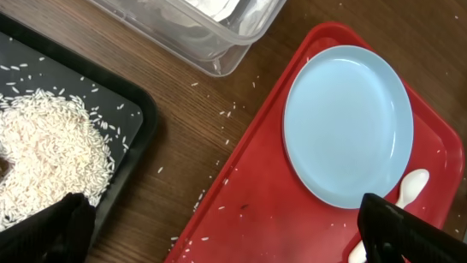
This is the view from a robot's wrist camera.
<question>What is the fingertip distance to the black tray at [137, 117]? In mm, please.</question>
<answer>185</answer>
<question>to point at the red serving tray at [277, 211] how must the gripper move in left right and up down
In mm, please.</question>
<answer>56 to the right and 157 down</answer>
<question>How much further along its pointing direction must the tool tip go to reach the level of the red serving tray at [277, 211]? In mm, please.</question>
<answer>150</answer>
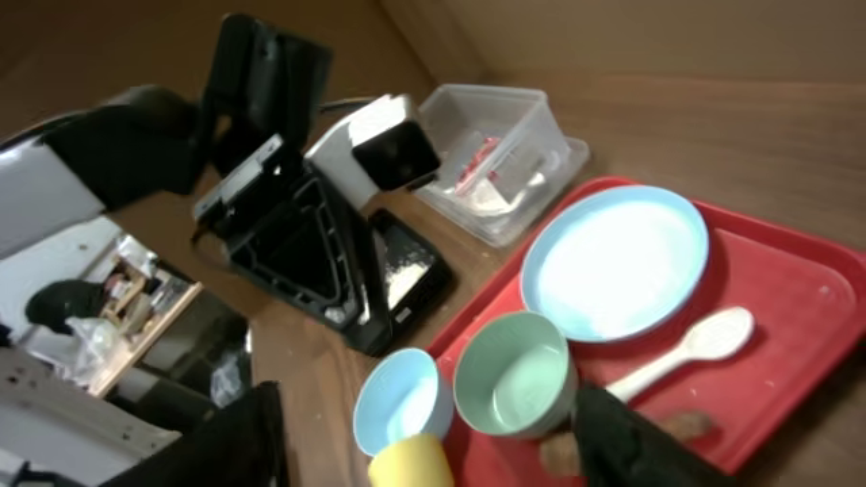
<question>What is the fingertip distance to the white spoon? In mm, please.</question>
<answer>322</answer>
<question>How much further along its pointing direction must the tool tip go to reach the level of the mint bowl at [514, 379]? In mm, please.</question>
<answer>266</answer>
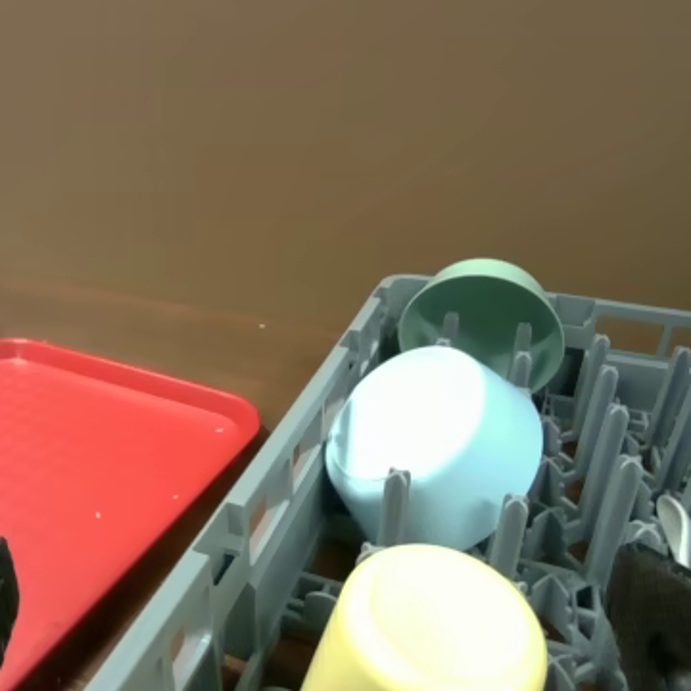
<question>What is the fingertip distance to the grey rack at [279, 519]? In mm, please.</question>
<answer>209</answer>
